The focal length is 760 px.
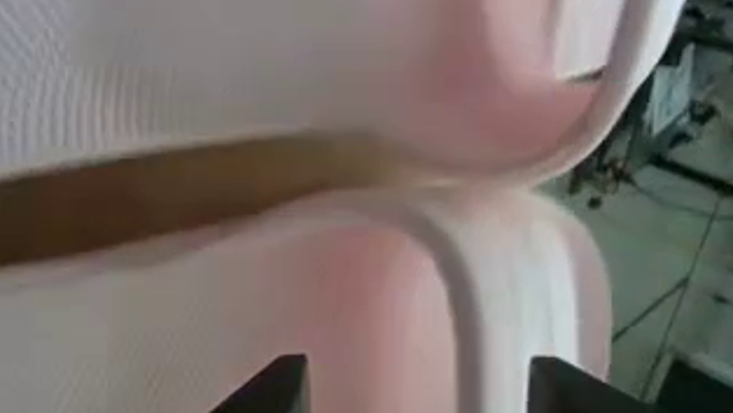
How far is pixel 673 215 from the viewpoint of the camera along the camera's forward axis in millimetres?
3459

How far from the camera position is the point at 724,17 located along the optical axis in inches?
110.57

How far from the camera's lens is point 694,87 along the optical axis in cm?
304.6

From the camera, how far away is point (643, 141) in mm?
2971
